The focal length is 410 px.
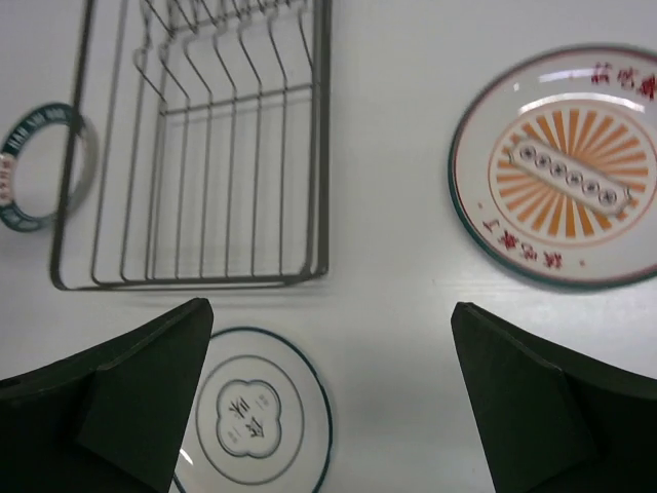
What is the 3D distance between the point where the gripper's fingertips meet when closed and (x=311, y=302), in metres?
0.241

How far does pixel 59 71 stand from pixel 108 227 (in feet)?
0.899

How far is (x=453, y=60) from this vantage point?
0.385 m

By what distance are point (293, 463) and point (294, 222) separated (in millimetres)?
226

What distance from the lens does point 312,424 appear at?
365 mm

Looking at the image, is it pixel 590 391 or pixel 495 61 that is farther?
pixel 495 61

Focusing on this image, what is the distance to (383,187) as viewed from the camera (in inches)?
15.14

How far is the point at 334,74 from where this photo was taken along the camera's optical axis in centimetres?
42.4

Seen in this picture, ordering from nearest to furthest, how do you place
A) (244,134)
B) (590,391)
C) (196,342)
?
(590,391), (196,342), (244,134)

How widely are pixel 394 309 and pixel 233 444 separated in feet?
0.666

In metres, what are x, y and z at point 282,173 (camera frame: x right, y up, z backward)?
(-0.055, 0.082, -0.421)

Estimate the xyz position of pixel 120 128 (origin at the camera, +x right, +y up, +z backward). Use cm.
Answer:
(-27.6, 15.7, -51.3)

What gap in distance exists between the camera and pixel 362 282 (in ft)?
1.227

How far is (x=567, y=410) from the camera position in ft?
0.252

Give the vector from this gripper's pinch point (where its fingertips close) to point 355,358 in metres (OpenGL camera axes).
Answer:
(0.020, -0.075, -0.215)

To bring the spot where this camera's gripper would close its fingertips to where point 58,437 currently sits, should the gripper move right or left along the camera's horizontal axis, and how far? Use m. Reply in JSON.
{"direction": "left", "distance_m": 0.044}

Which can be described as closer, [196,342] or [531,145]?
[196,342]

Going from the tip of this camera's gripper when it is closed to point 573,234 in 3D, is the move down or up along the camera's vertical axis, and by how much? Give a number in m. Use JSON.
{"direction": "up", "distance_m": 0.035}

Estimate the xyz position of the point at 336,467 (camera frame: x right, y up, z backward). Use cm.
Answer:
(0.0, -18.9, -35.1)

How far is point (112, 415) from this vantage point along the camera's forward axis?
84 millimetres

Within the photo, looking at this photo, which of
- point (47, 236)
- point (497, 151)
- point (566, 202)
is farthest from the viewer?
point (47, 236)

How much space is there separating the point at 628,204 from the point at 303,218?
0.279 m

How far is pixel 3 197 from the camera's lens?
0.546m

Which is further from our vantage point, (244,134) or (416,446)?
(244,134)

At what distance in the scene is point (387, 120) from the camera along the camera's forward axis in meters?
0.395

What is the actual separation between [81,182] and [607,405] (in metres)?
0.588

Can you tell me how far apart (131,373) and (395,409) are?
292mm
